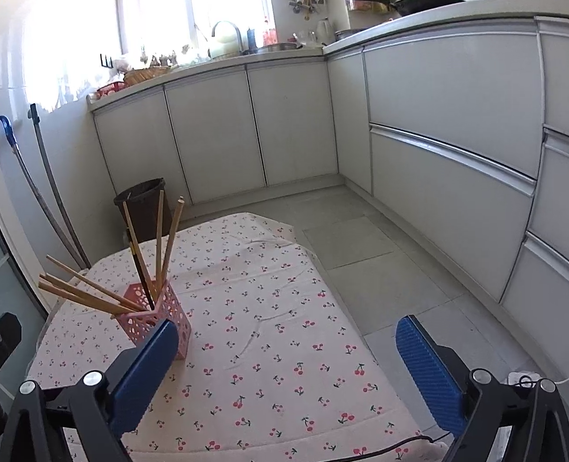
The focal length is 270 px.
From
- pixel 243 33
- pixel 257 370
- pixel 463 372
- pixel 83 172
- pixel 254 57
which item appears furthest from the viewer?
pixel 243 33

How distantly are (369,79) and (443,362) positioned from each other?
1.057 meters

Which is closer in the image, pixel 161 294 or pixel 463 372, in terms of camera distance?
pixel 463 372

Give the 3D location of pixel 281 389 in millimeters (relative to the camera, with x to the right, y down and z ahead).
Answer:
(-4, 192, 289)

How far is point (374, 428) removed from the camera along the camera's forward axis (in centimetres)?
22.3

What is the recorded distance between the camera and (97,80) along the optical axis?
3.565 feet

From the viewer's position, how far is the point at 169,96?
111.4 cm

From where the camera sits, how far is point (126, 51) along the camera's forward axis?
1.405 m

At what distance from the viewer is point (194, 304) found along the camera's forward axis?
1.484 ft

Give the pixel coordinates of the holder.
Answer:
(160, 320)

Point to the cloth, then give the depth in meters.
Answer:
[293,351], 0.340 meters

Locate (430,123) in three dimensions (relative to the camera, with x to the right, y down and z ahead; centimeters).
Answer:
(41.1, -31.1, 65.1)

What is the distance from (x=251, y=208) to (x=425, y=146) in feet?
3.165

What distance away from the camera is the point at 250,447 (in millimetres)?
224

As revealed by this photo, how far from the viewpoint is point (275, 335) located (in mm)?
370

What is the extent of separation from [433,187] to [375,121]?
37.9 cm

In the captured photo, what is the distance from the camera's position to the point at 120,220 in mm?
1238

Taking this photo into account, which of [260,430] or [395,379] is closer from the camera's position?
[260,430]

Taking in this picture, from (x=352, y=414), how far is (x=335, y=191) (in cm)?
132.3
